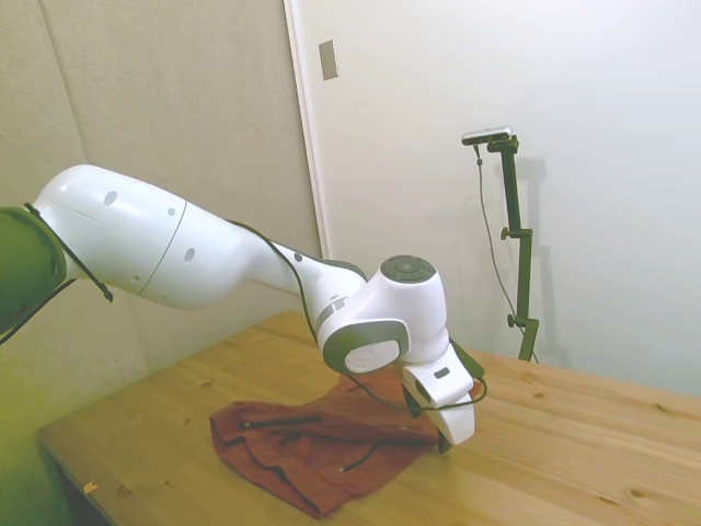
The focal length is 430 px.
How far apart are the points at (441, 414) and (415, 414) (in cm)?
19.8
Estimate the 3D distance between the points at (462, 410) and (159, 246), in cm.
42.3
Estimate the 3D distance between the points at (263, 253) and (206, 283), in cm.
12.4
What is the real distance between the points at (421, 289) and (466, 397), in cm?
17.1
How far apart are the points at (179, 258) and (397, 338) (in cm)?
26.7
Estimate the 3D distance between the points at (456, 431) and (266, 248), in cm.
34.7
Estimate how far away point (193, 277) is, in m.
0.41
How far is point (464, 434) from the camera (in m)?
0.58
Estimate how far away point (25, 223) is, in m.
0.34
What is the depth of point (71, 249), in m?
0.37
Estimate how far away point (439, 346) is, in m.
0.57
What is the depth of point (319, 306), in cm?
57.4
